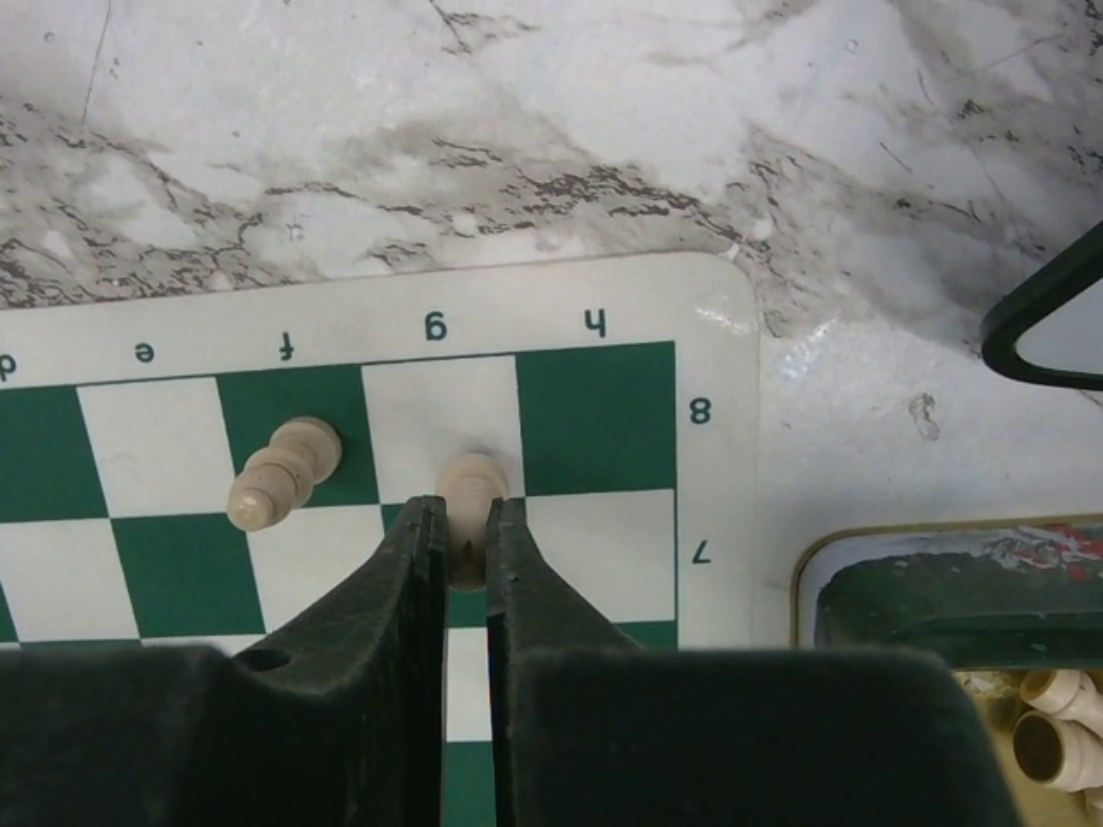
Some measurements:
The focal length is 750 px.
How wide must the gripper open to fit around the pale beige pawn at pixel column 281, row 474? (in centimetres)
1.5cm
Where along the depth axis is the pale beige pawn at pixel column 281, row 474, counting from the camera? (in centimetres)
15.9cm
